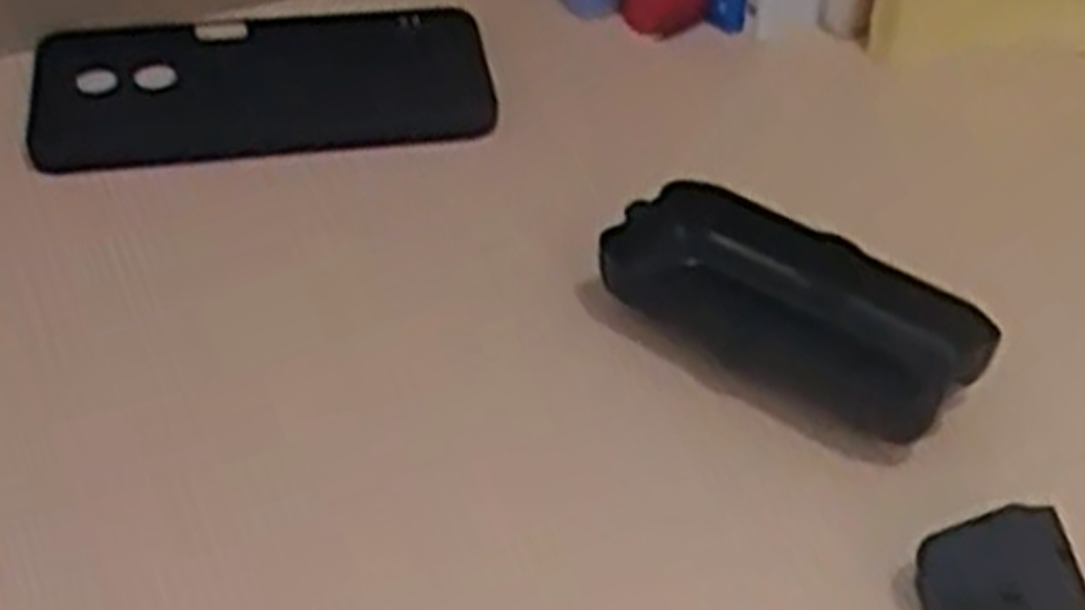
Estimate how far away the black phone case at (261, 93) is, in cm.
55.4
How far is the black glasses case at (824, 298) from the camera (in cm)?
44.7
